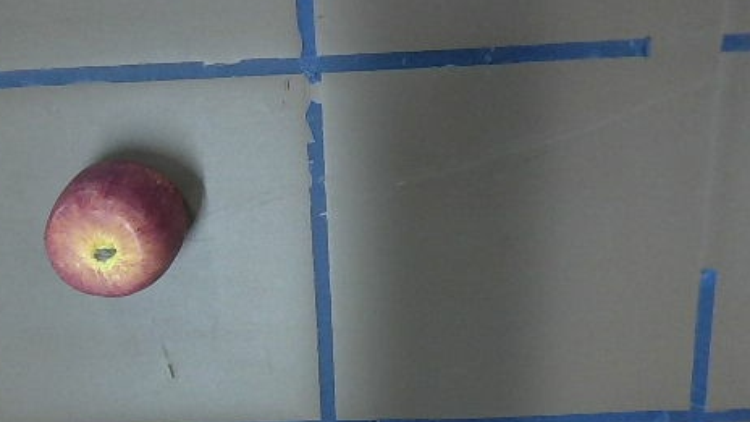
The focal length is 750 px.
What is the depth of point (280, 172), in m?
0.46
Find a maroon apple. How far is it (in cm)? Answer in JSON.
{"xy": [120, 219], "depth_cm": 40.2}
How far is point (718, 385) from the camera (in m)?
0.48
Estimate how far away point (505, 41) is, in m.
0.43
